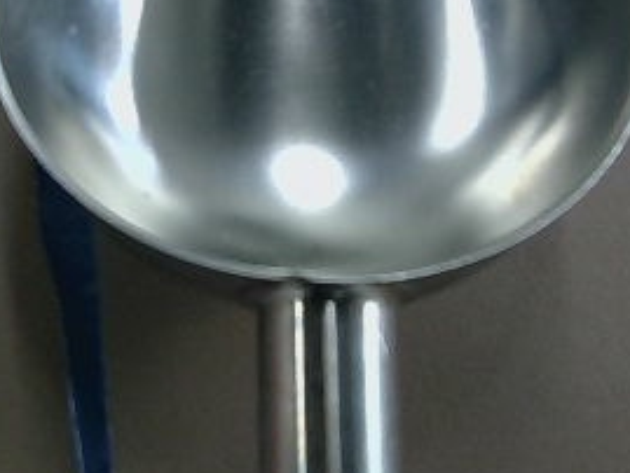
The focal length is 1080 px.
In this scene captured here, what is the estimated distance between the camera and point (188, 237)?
0.452ft

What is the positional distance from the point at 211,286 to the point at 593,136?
0.056m

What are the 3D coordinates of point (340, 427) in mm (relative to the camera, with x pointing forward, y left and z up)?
(115, -3, -20)

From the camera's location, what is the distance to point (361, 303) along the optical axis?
11.9cm

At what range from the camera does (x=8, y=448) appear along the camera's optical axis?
18.8 cm

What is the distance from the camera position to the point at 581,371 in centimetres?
19.7

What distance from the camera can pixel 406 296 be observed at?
127 millimetres

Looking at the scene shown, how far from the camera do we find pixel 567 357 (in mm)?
197

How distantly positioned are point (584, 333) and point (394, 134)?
0.070 meters

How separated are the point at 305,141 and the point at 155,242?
0.093ft

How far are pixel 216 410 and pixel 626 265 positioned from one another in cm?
7.8

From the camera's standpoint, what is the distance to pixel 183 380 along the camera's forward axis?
0.191 metres

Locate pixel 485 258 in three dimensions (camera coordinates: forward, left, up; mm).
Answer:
(135, -21, -3)

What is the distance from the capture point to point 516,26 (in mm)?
155

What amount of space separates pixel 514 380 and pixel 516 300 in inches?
0.55

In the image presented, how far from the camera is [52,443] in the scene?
7.43 inches

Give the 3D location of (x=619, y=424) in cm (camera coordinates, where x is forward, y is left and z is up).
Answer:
(19.7, -5.3, -3.3)
